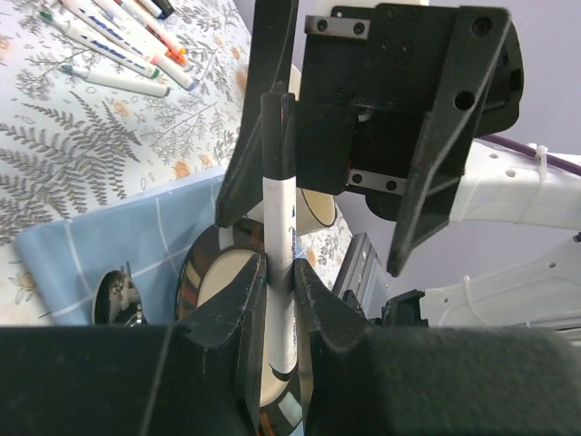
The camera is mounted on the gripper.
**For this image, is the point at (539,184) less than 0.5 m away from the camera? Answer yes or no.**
Yes

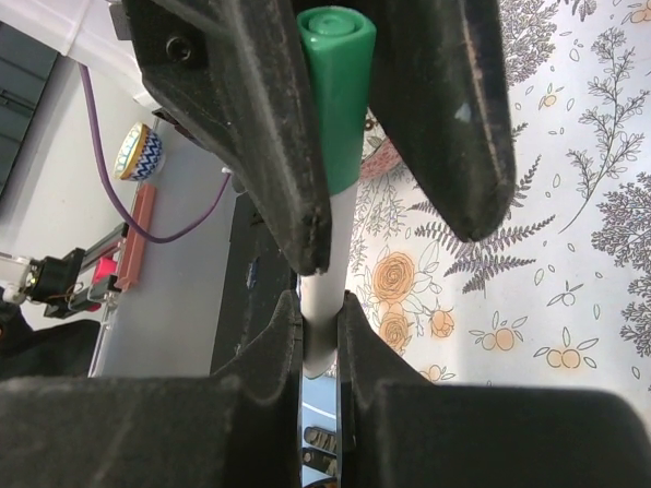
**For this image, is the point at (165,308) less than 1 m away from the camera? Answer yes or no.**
Yes

